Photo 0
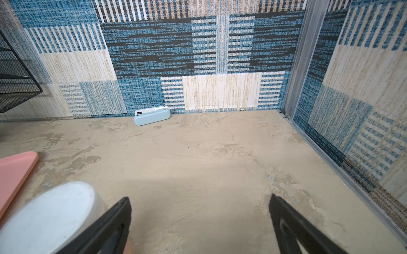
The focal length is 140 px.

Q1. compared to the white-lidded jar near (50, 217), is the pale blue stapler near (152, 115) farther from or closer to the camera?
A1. Farther

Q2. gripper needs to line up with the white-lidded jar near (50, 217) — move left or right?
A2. Left

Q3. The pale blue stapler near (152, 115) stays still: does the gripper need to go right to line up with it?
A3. Nope

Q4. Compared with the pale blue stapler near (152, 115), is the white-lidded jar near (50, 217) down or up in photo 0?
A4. Down

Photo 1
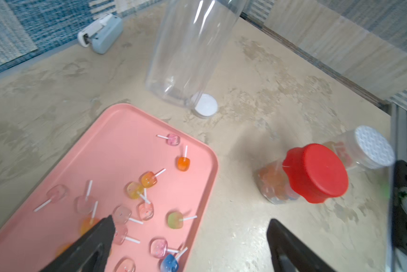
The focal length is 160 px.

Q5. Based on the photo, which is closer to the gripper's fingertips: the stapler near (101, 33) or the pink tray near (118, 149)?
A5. The pink tray

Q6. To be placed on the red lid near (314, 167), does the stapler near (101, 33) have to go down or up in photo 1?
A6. Down

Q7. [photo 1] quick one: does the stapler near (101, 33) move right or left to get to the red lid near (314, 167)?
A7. Right

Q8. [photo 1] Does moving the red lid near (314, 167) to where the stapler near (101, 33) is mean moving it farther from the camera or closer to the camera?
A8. Farther

